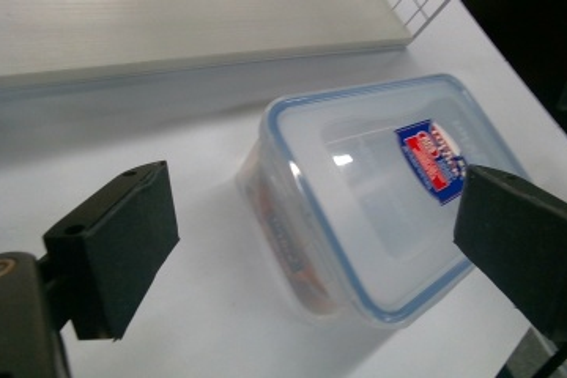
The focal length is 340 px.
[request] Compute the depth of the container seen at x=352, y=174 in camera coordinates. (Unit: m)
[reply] The camera is 0.173 m from the container seen at x=352, y=174.
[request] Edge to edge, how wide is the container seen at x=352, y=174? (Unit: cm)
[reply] roughly 12.3 cm
